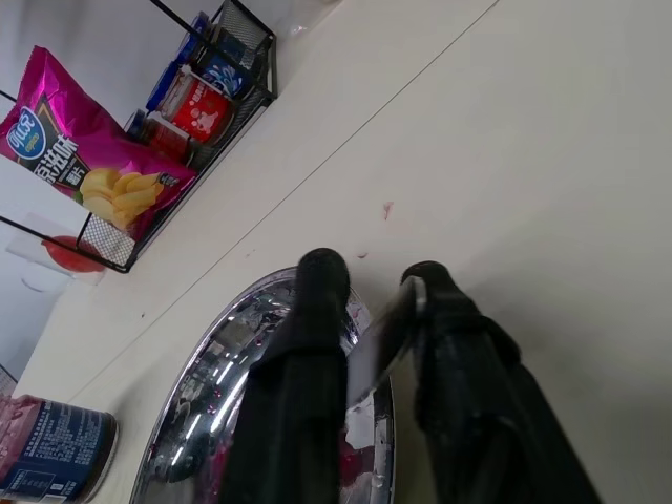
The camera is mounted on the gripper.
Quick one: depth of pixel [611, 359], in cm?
9.0 cm
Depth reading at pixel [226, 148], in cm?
42.4 cm
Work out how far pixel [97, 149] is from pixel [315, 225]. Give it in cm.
31.7 cm
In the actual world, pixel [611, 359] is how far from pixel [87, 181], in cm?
48.3 cm
